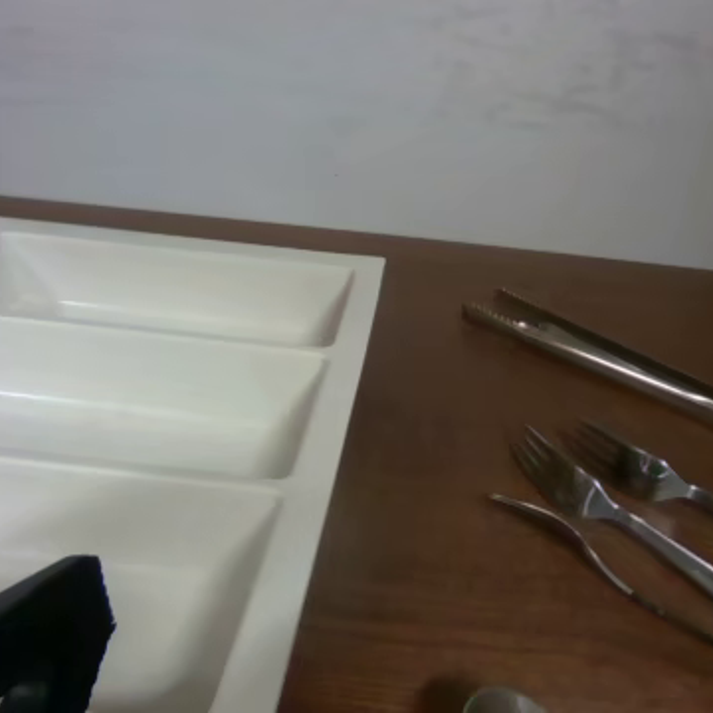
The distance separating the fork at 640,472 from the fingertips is 11 in.
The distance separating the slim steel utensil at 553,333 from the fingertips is 15 in.
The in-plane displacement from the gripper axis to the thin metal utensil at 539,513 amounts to 3 in to the right and 5 in down.
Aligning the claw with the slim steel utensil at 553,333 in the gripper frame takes 4 in to the right and 4 in down.
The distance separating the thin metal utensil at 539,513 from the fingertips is 9 in.
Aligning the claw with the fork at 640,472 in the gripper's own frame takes 5 in to the right and 5 in down.
